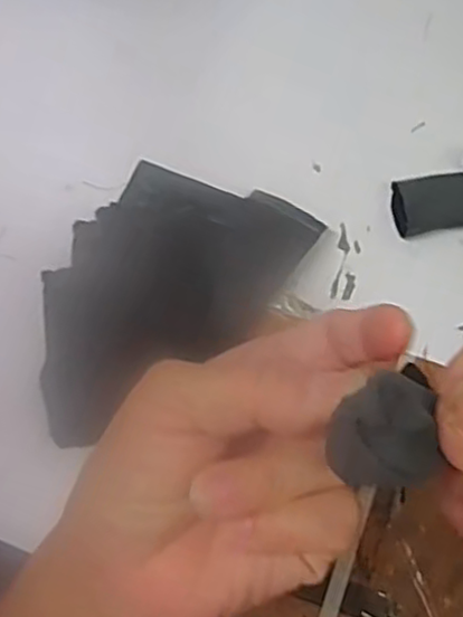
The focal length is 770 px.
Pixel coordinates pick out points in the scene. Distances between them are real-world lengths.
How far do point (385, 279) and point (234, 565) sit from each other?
1.002 feet

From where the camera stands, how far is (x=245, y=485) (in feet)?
0.658

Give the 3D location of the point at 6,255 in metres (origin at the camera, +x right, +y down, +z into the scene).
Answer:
(-0.140, -0.032, 0.492)

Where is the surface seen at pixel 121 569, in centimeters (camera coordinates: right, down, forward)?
(-2.9, 7.1, 20.6)

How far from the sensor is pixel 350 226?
0.492 meters

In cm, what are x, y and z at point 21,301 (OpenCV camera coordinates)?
(-12.9, -0.4, 48.5)

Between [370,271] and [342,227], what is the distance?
0.110ft

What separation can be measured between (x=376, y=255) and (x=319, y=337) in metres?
0.262

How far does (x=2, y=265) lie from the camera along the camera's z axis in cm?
49.0

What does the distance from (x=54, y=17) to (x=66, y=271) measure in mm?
186

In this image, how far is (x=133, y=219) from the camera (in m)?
0.498

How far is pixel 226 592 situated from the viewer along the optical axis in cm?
20.7

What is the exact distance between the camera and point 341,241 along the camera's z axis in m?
0.489

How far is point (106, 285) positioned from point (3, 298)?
6.3 centimetres

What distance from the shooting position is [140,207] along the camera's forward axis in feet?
1.641

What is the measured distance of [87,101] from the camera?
52.7 cm

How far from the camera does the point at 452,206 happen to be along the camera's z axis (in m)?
0.475

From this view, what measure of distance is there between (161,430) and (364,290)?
301 millimetres
